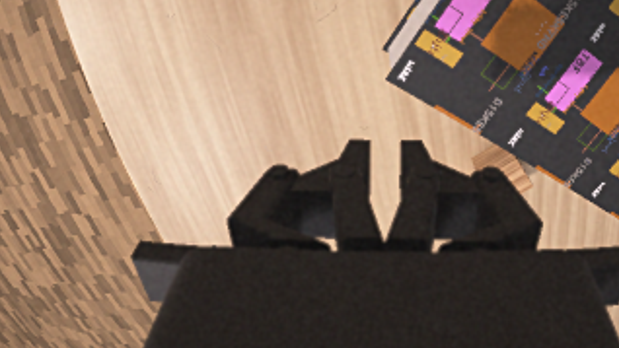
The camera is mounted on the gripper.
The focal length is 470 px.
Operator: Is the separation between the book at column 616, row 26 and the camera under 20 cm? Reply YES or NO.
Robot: YES
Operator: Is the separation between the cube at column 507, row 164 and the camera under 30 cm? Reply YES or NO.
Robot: YES
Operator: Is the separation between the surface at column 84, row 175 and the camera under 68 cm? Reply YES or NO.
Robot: NO
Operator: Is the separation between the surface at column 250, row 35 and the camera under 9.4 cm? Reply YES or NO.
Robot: NO
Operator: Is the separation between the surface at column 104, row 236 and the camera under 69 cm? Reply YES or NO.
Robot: NO
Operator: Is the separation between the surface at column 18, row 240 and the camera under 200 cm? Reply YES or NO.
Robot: YES
